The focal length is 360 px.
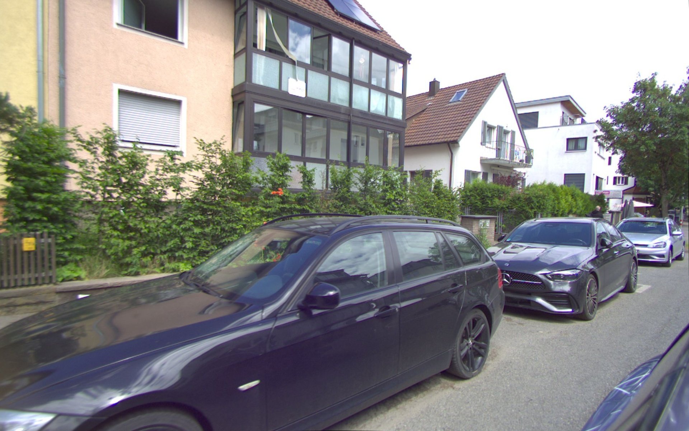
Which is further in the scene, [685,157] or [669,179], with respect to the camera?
[669,179]

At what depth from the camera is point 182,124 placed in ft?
31.0

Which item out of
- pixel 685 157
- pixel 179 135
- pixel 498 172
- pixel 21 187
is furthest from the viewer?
pixel 498 172

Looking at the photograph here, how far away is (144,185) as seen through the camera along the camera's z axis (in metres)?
5.24

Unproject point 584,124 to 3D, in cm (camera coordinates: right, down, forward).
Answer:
(1896, -645, 2761)

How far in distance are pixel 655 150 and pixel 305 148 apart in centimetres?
1562

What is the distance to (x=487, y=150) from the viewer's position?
67.1 ft

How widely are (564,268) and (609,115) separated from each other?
15.7 m

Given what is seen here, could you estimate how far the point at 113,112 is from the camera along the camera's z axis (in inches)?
333

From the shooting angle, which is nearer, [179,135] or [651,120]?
[179,135]

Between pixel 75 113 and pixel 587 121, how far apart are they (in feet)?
105

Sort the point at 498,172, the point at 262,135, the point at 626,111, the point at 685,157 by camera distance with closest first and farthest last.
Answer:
the point at 262,135 → the point at 685,157 → the point at 626,111 → the point at 498,172

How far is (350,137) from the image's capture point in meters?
12.0

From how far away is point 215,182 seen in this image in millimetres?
5976

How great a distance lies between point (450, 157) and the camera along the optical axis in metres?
19.2

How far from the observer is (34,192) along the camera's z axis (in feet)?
14.9

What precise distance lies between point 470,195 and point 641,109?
7.72 metres

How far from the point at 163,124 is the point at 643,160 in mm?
18577

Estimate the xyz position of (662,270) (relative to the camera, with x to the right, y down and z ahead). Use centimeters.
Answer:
(868, 153, 957)

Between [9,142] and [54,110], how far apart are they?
437cm

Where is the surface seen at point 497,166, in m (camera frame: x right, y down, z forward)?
(9.16, -2.50, 20.73)

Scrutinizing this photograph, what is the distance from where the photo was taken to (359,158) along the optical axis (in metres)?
15.0

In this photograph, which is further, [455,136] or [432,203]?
[455,136]
